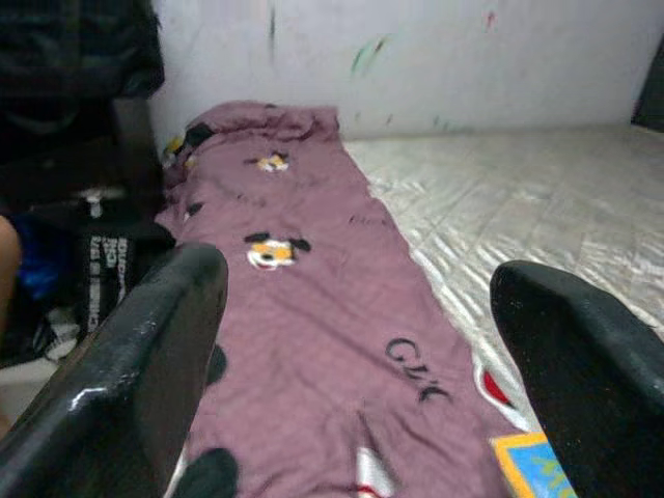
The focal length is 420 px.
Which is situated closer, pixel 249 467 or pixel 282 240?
pixel 249 467

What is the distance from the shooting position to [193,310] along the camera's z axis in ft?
0.256

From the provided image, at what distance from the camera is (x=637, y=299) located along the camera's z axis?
0.697m

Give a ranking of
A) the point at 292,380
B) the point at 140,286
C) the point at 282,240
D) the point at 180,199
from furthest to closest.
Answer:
the point at 180,199, the point at 282,240, the point at 292,380, the point at 140,286

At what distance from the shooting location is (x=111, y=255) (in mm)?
984

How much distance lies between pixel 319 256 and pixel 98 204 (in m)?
0.608

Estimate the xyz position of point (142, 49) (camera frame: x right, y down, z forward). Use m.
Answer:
(-0.411, -0.431, 0.901)

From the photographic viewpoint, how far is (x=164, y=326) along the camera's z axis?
66 millimetres

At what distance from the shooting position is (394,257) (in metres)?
0.752

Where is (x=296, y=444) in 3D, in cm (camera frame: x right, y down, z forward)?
(-3.9, 19.7, 42.6)

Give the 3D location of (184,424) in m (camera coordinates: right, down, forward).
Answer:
(-0.028, 0.033, 0.079)

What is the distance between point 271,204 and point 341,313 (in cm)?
39.8

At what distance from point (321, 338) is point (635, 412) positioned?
0.529 metres

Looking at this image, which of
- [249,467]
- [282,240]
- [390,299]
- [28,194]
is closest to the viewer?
[249,467]

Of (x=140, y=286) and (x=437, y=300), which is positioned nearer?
(x=140, y=286)

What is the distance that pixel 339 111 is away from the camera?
1.400 meters

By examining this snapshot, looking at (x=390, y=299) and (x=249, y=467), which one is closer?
(x=249, y=467)

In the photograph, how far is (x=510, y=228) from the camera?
906 millimetres

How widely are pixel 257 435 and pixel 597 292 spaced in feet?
1.408

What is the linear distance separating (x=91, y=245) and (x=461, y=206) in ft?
2.847

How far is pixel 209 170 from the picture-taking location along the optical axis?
1.092 meters

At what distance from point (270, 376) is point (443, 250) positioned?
45.4 centimetres

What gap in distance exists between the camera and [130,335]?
6.2 centimetres
